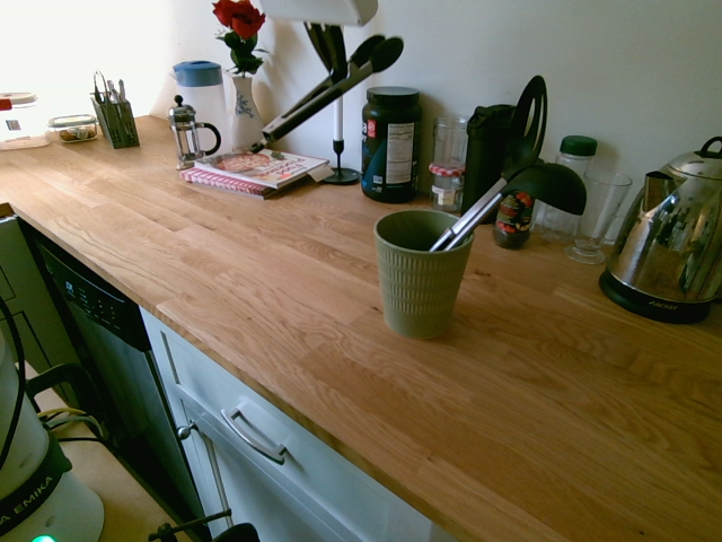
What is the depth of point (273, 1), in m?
0.623
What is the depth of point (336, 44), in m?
0.635
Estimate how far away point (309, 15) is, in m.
0.597
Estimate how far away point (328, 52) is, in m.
0.640
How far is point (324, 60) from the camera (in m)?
0.660
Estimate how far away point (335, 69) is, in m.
0.659
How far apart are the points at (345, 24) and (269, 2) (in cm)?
14.3
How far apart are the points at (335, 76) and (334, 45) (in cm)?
4.7
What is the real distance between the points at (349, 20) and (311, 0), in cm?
6.2
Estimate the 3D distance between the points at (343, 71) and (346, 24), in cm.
10.8
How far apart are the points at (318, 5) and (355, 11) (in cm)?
6.6
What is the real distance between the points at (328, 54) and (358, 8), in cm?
11.7
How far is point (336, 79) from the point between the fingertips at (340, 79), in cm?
1.5
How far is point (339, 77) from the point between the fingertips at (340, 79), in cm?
1.5
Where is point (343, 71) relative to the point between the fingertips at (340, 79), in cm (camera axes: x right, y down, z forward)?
0.6, -0.6, -1.3
